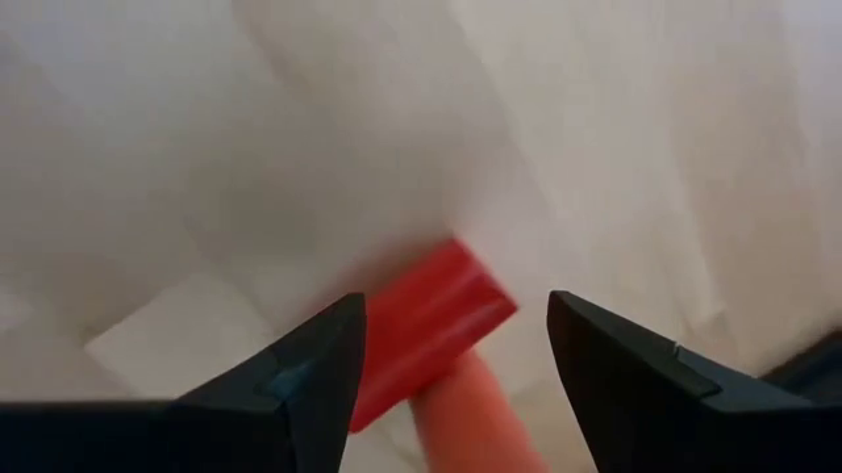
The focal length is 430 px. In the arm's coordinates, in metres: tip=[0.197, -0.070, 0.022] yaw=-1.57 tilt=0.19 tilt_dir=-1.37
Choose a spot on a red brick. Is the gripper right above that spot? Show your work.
Red brick: at (424, 326)
Spot straight below the gripper: (438, 284)
Offset right in the picture ≈ -0.005 m
Offset up in the picture ≈ -0.011 m
Picture right, in the arm's axes = (cos(yaw), sin(yaw)) = (cos(-1.57), sin(-1.57)) = (0.001, -1.000)
Picture up, in the arm's axes = (-sin(yaw), cos(yaw)) = (1.000, 0.001)
Move = offset right · picture right + offset up · picture up = -0.005 · (0.001, -1.000) + (-0.011) · (1.000, 0.001) = (-0.011, 0.005) m
New position = tip + move = (0.197, -0.070) + (-0.011, 0.005) = (0.186, -0.065) m
Distance to move = √((-0.011)² + 0.005²) = 0.012 m
Lined up (within 0.02 m)? 0.012 < 0.02, so yes
